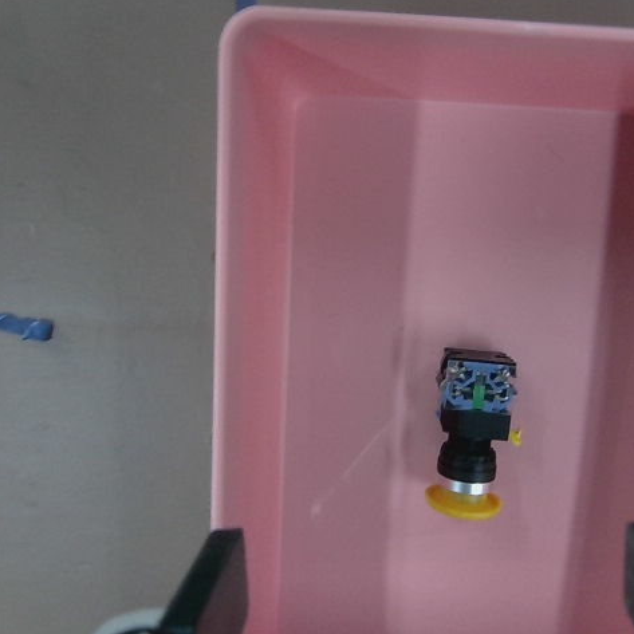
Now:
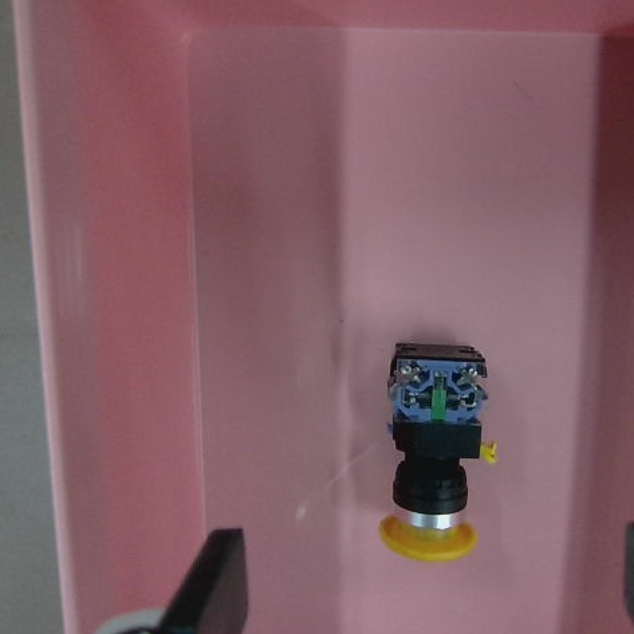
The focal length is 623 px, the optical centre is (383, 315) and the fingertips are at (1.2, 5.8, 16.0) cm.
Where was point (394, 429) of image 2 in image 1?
[442, 415]
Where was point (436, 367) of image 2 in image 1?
[478, 368]
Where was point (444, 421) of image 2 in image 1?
[482, 410]
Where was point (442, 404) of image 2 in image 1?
[481, 397]
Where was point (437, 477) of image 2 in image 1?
[474, 454]
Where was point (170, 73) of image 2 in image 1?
[284, 131]
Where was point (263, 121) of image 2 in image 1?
[351, 170]
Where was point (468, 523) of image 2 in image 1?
[495, 494]
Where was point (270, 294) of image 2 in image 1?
[347, 304]
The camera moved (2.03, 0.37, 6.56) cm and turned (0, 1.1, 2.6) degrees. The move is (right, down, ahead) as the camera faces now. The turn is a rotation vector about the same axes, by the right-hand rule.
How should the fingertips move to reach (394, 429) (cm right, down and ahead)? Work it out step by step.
Same point in image 1: (442, 415)
Lens distortion: small
With the camera's turn undone = (442, 415) rotated by (0, -1.1, -2.6) degrees = (434, 412)
Disparity in x = 434 − 394 = 40 px
Pixels from centre = 434 − 383 = 51 px
Depth = (focal length × move right − pixels from centre × move ahead) ÷ disparity = (623 × 2.03 − 51 × 6.56) ÷ 40 = (1264.69 − 334.56) ÷ 40 = 930.13 ÷ 40 = 23.3 cm
Right of the camera = (x − centre x) × depth ÷ focal length = (394 − 383) × 23.3 ÷ 623 = 0.4 cm
Down from the camera = (y − centre y) × depth ÷ focal length = (429 − 315) × 23.3 ÷ 623 = 4.3 cm
Offset = (right, down, depth) − fingertips = (0.4, 4.3, 23.3) − (1.2, 5.8, 16.0) = (-0.8, -1.5, 7.3) cm
Between the fingers? no
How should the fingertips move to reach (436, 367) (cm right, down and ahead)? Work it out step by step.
Same point in image 1: (478, 368)
Lens distortion: small
With the camera's turn undone = (478, 368) rotated by (0, -1.1, -2.6) degrees = (468, 364)
Disparity in x = 468 − 436 = 32 px
Pixels from centre = 468 − 383 = 85 px
Depth = (focal length × move right − pixels from centre × move ahead) ÷ disparity = (623 × 2.03 − 85 × 6.56) ÷ 32 = (1264.69 − 557.6) ÷ 32 = 707.09 ÷ 32 = 22.1 cm
Right of the camera = (x − centre x) × depth ÷ focal length = (436 − 383) × 22.1 ÷ 623 = 1.9 cm
Down from the camera = (y − centre y) × depth ÷ focal length = (367 − 315) × 22.1 ÷ 623 = 1.8 cm
Offset = (right, down, depth) − fingertips = (1.9, 1.8, 22.1) − (1.2, 5.8, 16.0) = (0.7, -4.0, 6.1) cm
Between the fingers? no
